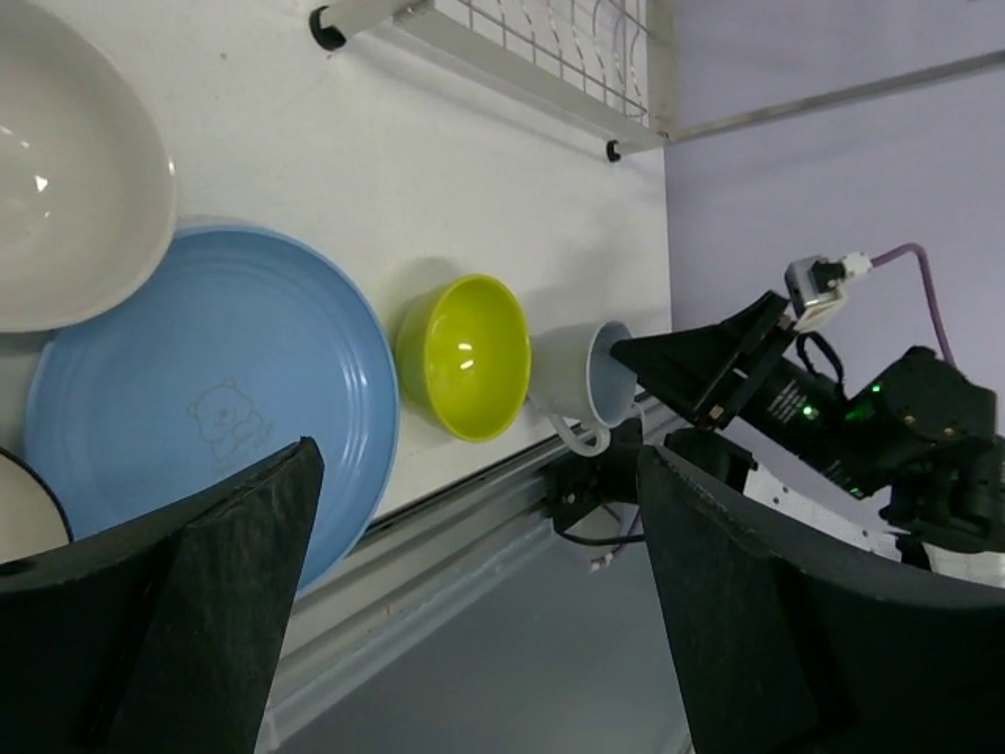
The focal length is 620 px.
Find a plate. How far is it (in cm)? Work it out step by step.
Location: (248, 346)
Endpoints: (43, 355), (395, 434)
Apparent size = sqrt((395 - 43)^2 + (434 - 355)^2) = 361 px
Real size: about 19.4 cm
Depth = focal length * real size / apparent size = 620 * 19.4 / 361 = 33.3 cm
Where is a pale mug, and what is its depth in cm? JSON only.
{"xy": [581, 385], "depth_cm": 45.7}
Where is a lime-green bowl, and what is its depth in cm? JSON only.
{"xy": [462, 344], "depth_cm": 45.5}
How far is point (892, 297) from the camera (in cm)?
72.0
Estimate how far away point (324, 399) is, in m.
0.373
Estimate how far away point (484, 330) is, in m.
0.454
